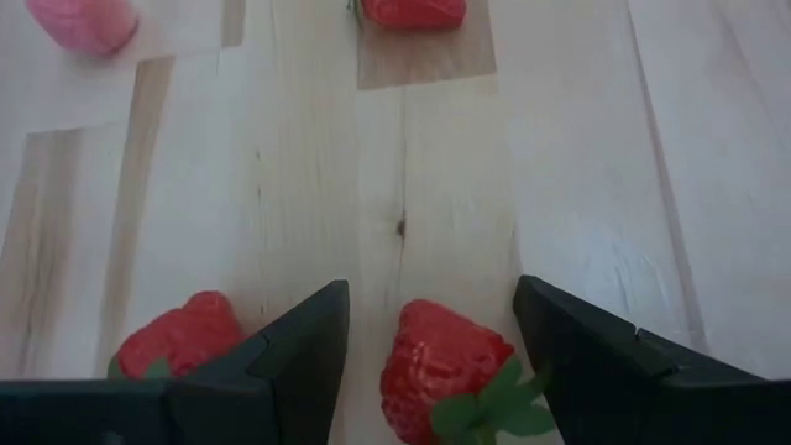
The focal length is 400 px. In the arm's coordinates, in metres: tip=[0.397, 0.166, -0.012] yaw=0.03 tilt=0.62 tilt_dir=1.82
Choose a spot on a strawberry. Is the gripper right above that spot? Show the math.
Strawberry: pixel (457, 397)
Going straight down, the gripper lands at: (437, 294)
Error right in the image ≈ 0.005 m
Error up in the image ≈ -0.024 m
Image right, in the arm's axes = (cos(yaw), sin(yaw)) = (cos(0.03), sin(0.03)) = (1.000, 0.030)
Image up, in the arm's axes = (-sin(yaw), cos(yaw)) = (-0.030, 1.000)
Move = error right × image right + error up × image up = 0.005 × (1.000, 0.030) + (-0.024) × (-0.030, 1.000) = (0.006, -0.024) m
Target = tip + move = (0.397, 0.166) + (0.006, -0.024) = (0.403, 0.142) m
Distance to move = √(0.006² + (-0.024)²) = 0.025 m
Lined up (within 0.02 m)? 0.025 ≥ 0.02, so no
